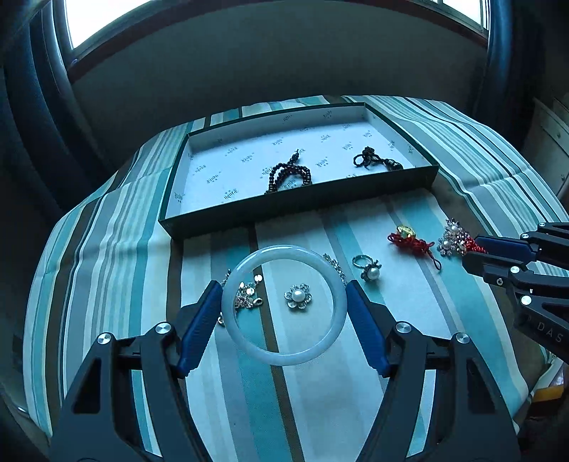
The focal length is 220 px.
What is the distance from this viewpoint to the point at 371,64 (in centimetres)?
62.0

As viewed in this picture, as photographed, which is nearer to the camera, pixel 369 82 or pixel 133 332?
pixel 133 332

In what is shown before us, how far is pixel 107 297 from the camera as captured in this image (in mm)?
186

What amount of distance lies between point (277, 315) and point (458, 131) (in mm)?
526

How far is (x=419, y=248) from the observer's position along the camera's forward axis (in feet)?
0.593

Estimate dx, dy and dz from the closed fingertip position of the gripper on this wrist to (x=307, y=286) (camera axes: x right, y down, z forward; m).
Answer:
(0.019, 0.013, 0.048)

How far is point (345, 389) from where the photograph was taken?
124mm

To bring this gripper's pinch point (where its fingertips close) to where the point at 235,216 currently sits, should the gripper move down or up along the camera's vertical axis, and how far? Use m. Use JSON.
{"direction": "up", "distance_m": 0.048}

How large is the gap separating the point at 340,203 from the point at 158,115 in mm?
769

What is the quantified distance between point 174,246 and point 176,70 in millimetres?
677

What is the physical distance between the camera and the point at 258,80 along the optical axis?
631mm

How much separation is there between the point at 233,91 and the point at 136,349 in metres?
0.799

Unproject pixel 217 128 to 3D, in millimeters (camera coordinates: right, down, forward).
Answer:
(-115, -174, 336)

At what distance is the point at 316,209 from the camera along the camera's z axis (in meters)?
0.232

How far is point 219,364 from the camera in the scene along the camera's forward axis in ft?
0.473

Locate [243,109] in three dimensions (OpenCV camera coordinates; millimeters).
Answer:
(-102, -304, 485)

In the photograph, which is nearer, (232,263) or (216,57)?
(232,263)

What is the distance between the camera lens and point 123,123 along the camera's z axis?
59.5 cm

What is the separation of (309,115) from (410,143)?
0.181 meters

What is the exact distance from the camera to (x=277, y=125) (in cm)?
35.1

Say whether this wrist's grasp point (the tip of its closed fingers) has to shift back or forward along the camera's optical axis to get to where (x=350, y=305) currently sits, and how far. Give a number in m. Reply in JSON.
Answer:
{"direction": "back", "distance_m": 0.025}

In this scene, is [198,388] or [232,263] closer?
[198,388]

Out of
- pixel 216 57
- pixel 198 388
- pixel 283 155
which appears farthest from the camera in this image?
pixel 216 57

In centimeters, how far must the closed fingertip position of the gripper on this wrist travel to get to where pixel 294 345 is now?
5.8

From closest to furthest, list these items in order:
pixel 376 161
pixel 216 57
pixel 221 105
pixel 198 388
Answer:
pixel 198 388 → pixel 376 161 → pixel 216 57 → pixel 221 105

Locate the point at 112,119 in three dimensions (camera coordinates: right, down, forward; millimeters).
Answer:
(-660, -426, 564)

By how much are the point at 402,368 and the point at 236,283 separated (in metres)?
0.091
